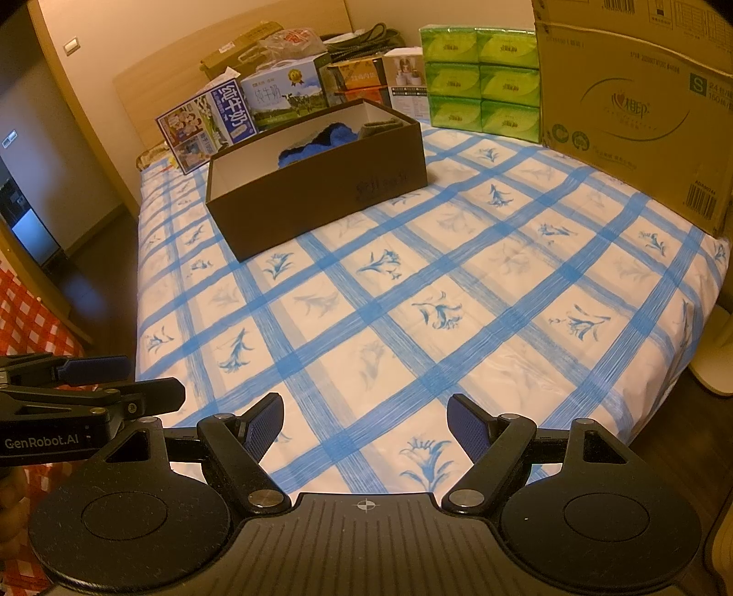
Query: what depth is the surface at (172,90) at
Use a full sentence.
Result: The surface at (172,90) appears at a camera distance of 121.6cm.
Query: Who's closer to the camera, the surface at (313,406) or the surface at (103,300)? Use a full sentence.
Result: Weighing the surface at (313,406) against the surface at (103,300) for camera distance, the nearer is the surface at (313,406).
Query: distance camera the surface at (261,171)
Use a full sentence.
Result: The surface at (261,171) sits 65.4cm from the camera.
